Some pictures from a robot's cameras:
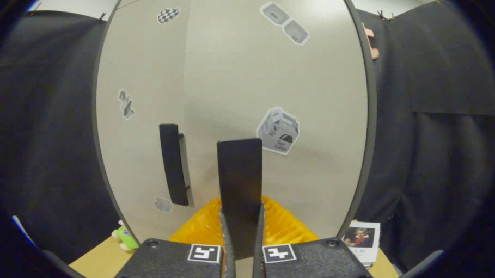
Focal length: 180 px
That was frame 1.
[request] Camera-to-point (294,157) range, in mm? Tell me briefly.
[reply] It's 201 mm away.
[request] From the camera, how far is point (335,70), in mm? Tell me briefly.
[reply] Estimated at 189 mm.
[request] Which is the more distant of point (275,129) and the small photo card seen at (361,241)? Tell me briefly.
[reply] The small photo card seen at (361,241) is the farther one.
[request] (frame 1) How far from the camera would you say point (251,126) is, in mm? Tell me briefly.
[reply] Somewhere near 181 mm.
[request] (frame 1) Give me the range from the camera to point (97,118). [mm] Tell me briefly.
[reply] I'd estimate 285 mm.
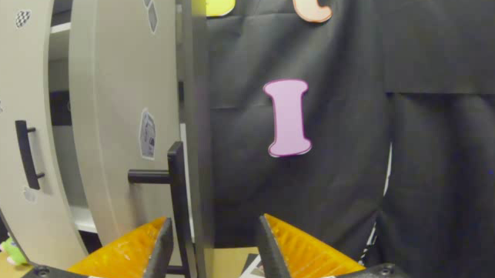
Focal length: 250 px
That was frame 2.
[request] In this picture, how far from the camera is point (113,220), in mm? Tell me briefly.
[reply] Around 112 mm.
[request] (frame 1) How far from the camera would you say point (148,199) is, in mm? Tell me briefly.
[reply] I'd say 286 mm.
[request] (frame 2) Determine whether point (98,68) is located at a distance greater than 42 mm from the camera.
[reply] yes
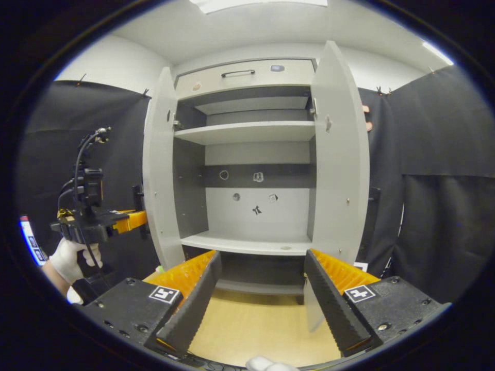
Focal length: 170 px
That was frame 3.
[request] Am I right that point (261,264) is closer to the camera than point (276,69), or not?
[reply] no
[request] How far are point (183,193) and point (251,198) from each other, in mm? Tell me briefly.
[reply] It's about 326 mm.
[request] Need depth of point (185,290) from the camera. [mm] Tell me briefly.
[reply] The depth is 78 mm.
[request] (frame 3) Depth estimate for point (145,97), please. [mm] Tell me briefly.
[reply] It's 929 mm away.
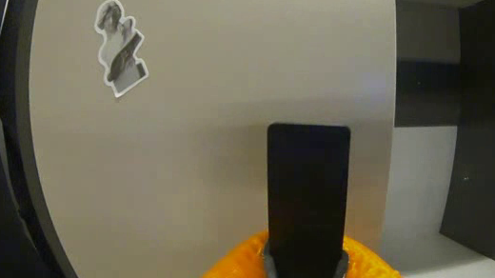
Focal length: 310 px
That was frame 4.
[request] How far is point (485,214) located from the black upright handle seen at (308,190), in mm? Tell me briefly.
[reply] Estimated: 376 mm.
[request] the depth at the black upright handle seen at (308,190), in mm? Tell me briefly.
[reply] The camera is 119 mm from the black upright handle seen at (308,190).
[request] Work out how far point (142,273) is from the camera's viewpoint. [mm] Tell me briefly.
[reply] Around 209 mm.
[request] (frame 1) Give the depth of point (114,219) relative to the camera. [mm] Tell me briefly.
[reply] The depth is 704 mm.
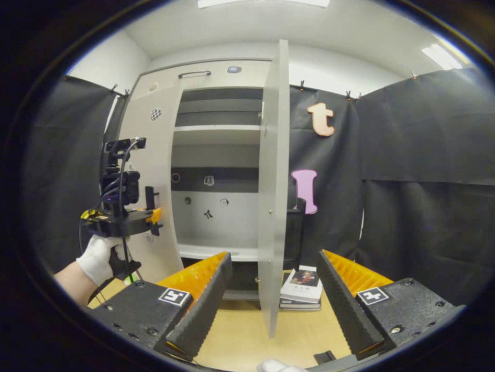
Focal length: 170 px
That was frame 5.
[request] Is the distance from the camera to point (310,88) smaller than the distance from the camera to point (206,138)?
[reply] no
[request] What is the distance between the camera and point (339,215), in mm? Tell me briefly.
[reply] 964 mm, roughly.
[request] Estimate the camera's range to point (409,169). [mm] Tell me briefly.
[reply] 568 mm from the camera.
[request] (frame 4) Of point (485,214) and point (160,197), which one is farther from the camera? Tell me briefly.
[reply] It's point (485,214).
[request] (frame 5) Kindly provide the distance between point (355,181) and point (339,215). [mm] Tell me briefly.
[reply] Somewhere around 285 mm.
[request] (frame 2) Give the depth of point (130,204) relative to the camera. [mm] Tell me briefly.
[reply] Roughly 134 mm from the viewpoint.
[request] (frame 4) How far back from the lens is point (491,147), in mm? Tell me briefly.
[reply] 313 mm or so.
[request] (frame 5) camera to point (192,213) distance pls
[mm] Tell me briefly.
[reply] The camera is 782 mm from point (192,213).
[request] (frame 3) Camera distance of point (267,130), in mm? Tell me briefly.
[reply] The depth is 514 mm.
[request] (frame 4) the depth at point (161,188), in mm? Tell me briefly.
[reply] 189 mm, roughly.
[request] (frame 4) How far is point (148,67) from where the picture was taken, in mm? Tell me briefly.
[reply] Roughly 172 mm from the viewpoint.
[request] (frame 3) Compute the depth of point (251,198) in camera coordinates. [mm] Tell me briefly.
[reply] I'd estimate 792 mm.
